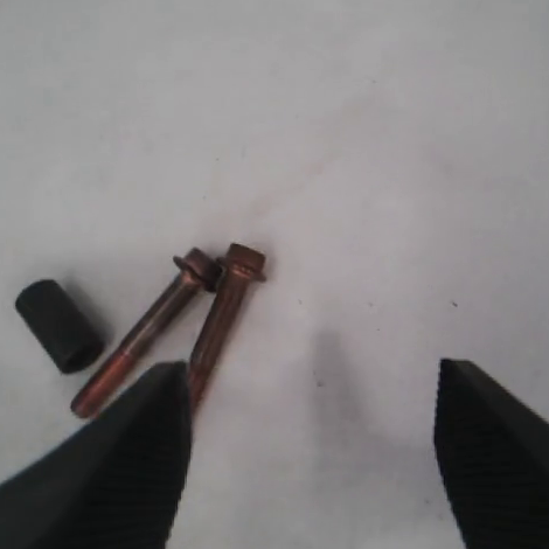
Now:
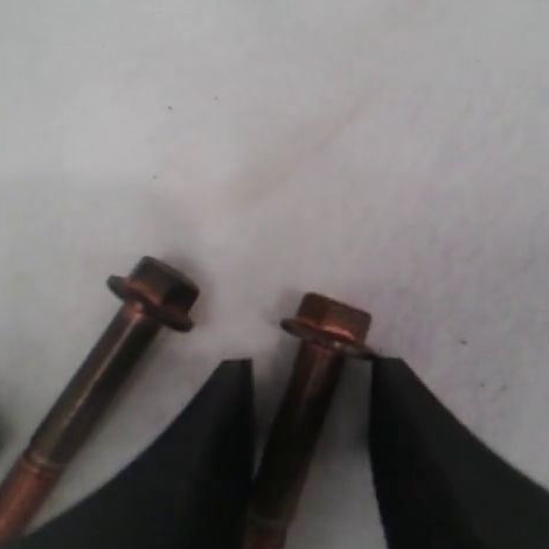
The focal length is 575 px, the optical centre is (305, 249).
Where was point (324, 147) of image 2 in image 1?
[305, 189]
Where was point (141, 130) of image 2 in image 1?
[202, 173]
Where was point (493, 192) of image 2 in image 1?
[402, 222]
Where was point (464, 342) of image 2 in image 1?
[374, 310]
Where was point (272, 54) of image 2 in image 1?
[281, 134]
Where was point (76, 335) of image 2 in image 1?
[152, 287]
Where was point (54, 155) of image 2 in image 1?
[152, 185]
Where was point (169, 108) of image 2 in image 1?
[219, 162]
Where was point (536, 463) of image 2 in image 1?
[408, 384]
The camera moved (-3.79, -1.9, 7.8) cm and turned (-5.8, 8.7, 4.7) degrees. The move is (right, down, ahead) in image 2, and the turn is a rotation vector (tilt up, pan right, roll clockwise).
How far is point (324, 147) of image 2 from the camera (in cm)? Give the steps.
In image 1: (305, 189)
Lens distortion: small
Without the rotation = (305, 189) rotated by (5.8, -8.7, -4.7) degrees = (209, 132)
Disparity in x = 209 - 324 = -115 px
Pixels from centre = 209 - 305 = -96 px
Depth = (focal length × move right - pixels from centre × move ahead) / disparity = (575 × (-3.79) - (-96) × 7.8) / (-115) = (-2179.25 - (-748.8)) / (-115) = -1430.45 / (-115) = 12.4 cm
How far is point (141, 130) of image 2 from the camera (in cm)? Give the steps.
In image 1: (202, 173)
Lens distortion: small
Without the rotation = (202, 173) rotated by (5.8, -8.7, -4.7) degrees = (97, 121)
Disparity in x = 97 - 141 = -44 px
Pixels from centre = 97 - 305 = -208 px
Depth = (focal length × move right - pixels from centre × move ahead) / disparity = (575 × (-3.79) - (-208) × 7.8) / (-44) = (-2179.25 - (-1622.4)) / (-44) = -556.85 / (-44) = 12.7 cm
